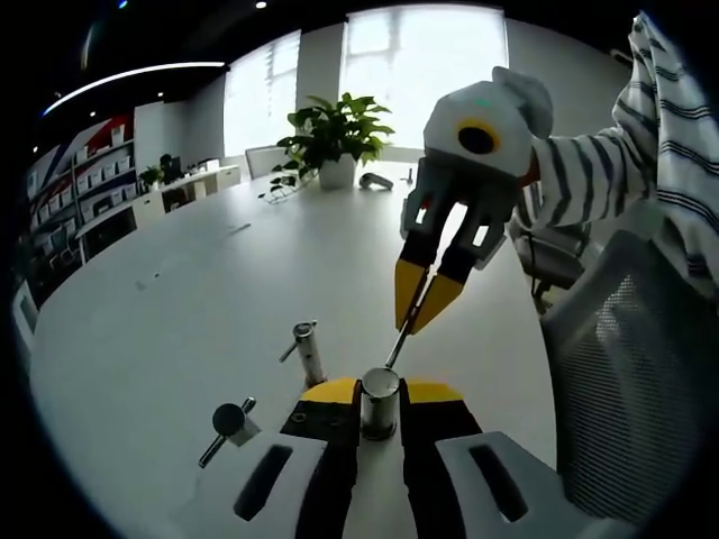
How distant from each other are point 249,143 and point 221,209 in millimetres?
3281

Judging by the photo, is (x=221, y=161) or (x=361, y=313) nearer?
(x=361, y=313)

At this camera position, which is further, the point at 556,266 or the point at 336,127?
the point at 556,266

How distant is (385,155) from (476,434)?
2584mm

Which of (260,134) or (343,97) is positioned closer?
(343,97)

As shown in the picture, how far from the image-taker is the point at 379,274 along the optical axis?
0.326 m

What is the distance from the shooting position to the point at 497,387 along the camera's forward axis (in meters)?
0.173

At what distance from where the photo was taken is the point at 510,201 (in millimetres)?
148

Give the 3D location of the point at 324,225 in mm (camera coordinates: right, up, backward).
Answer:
(-108, 104, -483)

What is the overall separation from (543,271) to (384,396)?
4.032 feet

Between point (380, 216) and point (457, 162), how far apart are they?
1.341ft

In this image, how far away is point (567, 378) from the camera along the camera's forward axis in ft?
0.554

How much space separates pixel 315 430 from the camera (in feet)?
0.211

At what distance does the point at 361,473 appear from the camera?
0.381 ft

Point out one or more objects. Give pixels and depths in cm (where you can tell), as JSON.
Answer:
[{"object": "mesh chair", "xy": [629, 372]}, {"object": "potted plant", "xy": [334, 135], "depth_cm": 70.3}]

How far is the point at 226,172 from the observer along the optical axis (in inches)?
95.37

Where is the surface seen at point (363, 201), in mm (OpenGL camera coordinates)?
(-36, 208, -655)

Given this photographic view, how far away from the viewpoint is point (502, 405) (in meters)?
0.157
